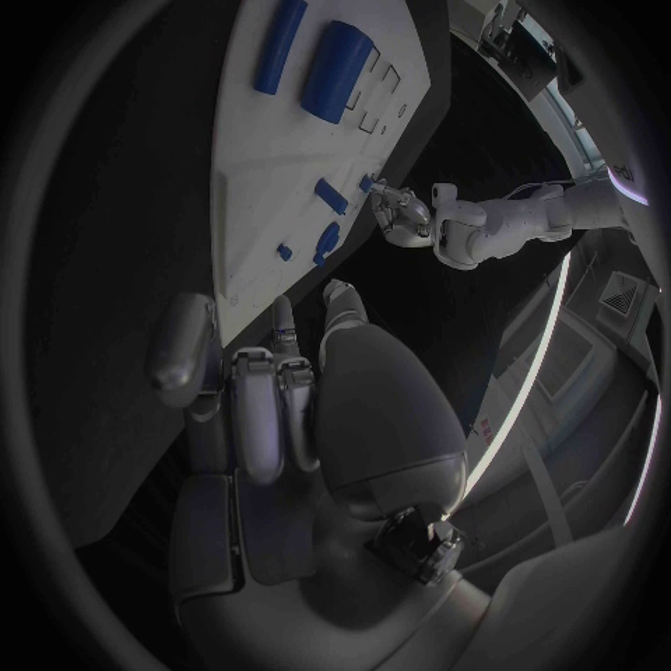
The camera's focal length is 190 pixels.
### Quick one: depth of the board at pixel [257, 183]? Tell me briefly.
11.2 centimeters.

### Quick one: depth of the spot at pixel [334, 175]? Tell me briefly.
20.4 centimeters.

### Quick one: depth of the spot at pixel [229, 155]? Tell me briefly.
8.8 centimeters.

